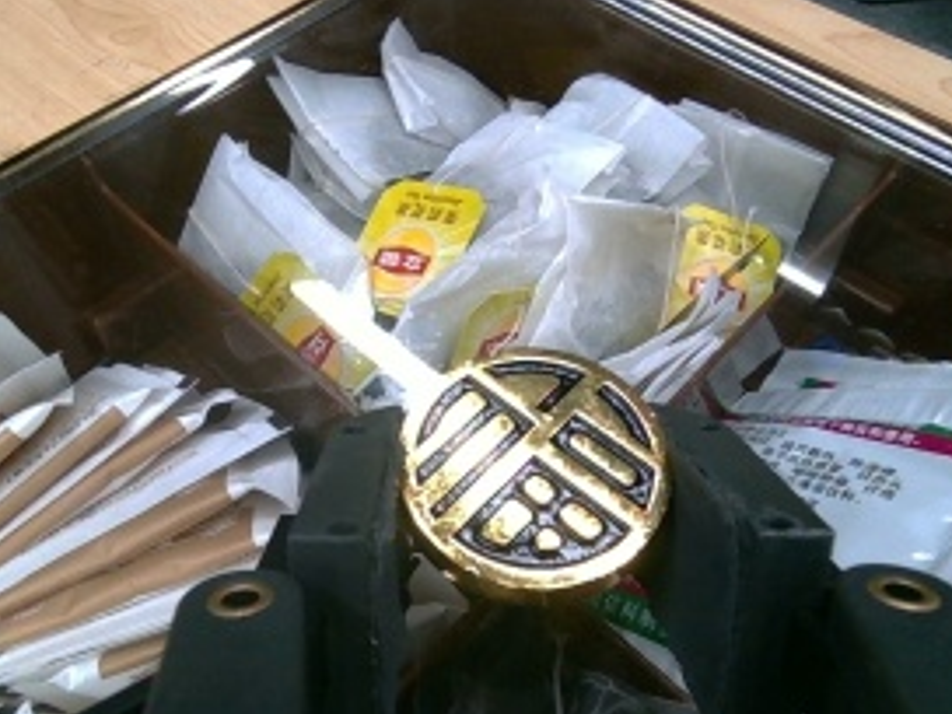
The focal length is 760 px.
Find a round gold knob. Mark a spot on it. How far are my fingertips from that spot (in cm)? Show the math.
Where the fingertips would meet: pixel (517, 457), depth ≈ 11.2 cm
Round gold knob: pixel (530, 470), depth ≈ 8.7 cm
Ahead = object depth - fingertip depth = 8.7 - 11.2 = -2.5 cm
Right of the fingertips ≈ 0.0 cm
Down from the fingertips ≈ 0.0 cm
Straight-line distance = √(ahead² + right² + down²) = √((-2.5)² + 0.0² + 0.0²) = 2.5 cm
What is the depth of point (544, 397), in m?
0.092
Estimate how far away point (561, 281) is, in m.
0.150
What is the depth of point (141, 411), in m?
0.152
